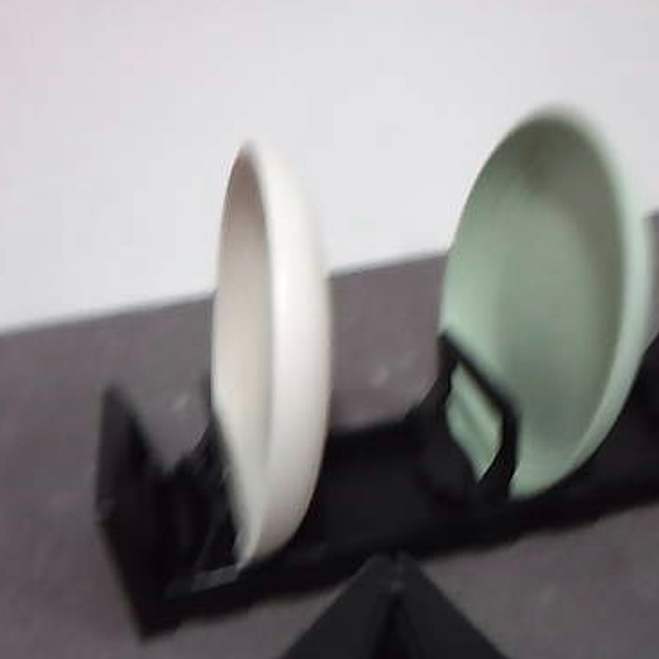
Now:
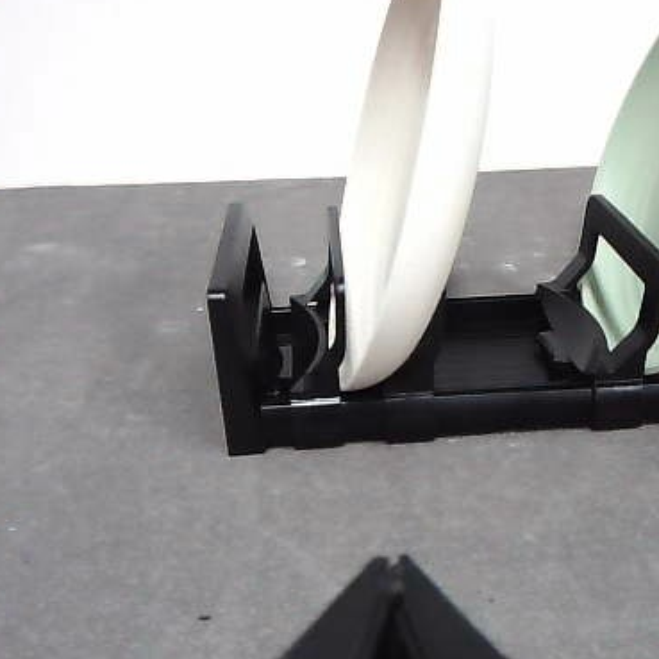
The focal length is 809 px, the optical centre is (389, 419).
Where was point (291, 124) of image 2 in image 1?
[154, 253]
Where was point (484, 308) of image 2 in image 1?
[365, 436]
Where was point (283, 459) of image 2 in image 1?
[196, 634]
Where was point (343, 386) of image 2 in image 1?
[242, 563]
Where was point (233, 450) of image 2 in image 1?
[146, 631]
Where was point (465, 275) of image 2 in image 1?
[342, 395]
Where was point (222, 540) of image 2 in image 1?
out of view
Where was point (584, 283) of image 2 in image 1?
[449, 404]
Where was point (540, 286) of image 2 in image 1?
[410, 414]
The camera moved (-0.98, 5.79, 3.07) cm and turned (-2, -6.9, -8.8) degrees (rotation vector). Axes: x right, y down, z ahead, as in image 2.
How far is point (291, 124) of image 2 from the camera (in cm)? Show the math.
Same point in image 1: (154, 253)
Lens distortion: small
Corrected for the turn = (154, 253) rotated by (2, 6.9, 8.8) degrees = (284, 202)
Shift in y = 202 - 124 = 78 px
Pixels from centre = 202 - 419 = -217 px
Depth = (focal length * move down - pixels from centre * move ahead) / shift = (809 * 5.79 - (-217) * 3.07) / 78 = (4684.11 - (-666.19)) / 78 = 5350.3 / 78 = 68.6 cm
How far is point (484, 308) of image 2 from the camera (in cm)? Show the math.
Same point in image 1: (365, 436)
Lens distortion: small
Corrected for the turn = (365, 436) rotated by (2, 6.9, 8.8) degrees = (462, 411)
Shift in y = 411 - 308 = 103 px
Pixels from centre = 411 - 419 = -8 px
Depth = (focal length * move down - pixels from centre * move ahead) / shift = (809 * 5.79 - (-8) * 3.07) / 103 = (4684.11 - (-24.56)) / 103 = 4708.67 / 103 = 45.7 cm
